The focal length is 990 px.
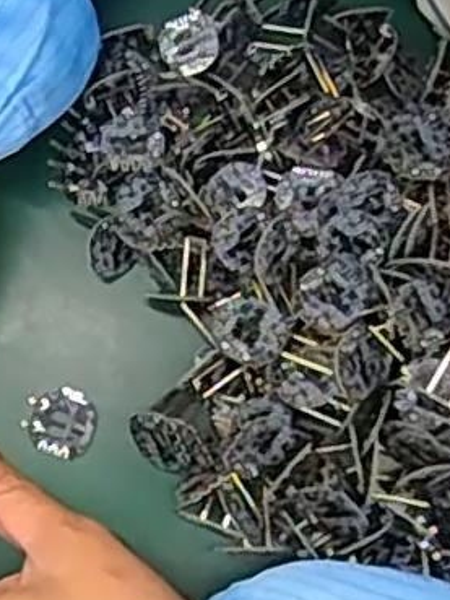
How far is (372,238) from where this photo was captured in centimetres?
34.3

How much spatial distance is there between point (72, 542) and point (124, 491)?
0.043 metres

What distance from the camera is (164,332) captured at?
0.370 meters

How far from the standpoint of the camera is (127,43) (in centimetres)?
37.1

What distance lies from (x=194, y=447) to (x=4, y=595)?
0.263ft

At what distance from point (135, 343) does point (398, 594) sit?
0.414 ft

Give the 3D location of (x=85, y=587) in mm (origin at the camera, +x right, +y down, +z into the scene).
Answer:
(-42, 86, 305)

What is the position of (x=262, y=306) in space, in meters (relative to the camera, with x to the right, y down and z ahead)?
(0.012, 0.002, 0.340)

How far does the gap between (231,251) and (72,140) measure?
0.267 feet

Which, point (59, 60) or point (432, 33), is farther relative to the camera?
point (432, 33)

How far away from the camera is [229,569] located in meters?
0.349

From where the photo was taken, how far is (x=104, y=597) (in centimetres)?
30.3

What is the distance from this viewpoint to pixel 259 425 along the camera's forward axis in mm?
334

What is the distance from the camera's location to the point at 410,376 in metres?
0.338

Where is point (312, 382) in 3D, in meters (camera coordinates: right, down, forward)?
(0.028, 0.027, 0.334)

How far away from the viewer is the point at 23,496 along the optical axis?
0.333m

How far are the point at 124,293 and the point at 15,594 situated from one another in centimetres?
11.6

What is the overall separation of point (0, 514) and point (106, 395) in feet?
0.193

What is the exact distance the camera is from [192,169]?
360 millimetres
